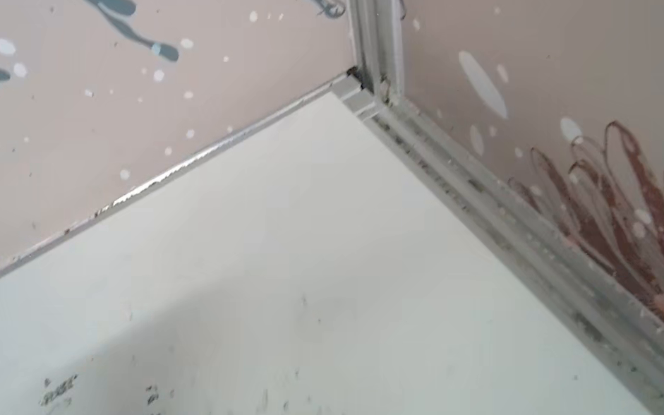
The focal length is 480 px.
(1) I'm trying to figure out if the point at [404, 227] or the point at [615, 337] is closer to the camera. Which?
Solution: The point at [615, 337] is nearer.
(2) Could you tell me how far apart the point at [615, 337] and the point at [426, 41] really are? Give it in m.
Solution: Roughly 0.277 m.
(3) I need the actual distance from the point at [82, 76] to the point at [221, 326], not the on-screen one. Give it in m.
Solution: They're about 0.242 m apart.
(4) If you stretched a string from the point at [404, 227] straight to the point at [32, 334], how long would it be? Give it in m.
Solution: It's about 0.325 m.
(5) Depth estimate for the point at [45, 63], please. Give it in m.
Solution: It's 0.384 m away.
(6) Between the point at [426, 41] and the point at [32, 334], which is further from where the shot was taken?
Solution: The point at [426, 41] lies farther out.
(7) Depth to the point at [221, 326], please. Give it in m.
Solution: Around 0.360 m.
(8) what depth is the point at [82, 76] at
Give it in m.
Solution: About 0.405 m from the camera.
